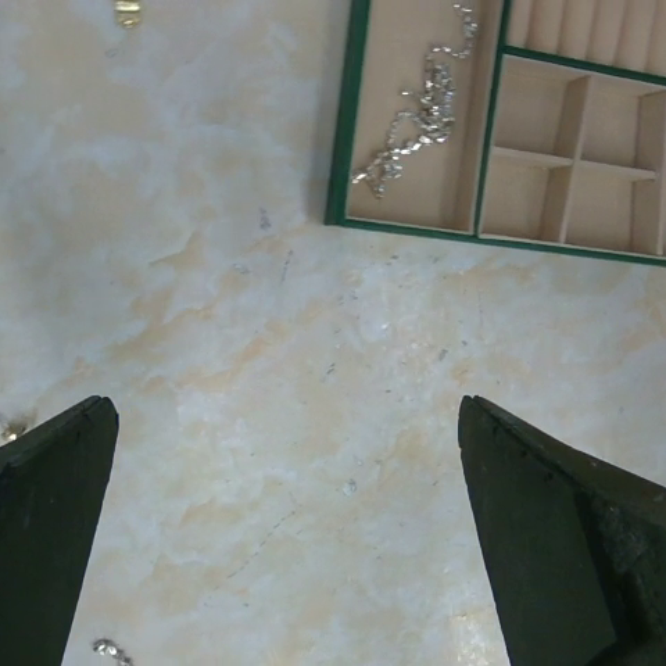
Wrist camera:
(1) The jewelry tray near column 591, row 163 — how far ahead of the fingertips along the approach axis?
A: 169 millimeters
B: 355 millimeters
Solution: A
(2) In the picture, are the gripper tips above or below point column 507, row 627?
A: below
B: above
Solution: B
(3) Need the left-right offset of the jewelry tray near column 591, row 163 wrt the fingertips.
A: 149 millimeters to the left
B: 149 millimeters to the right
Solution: B
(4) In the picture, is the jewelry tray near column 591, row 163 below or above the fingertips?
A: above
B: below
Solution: A
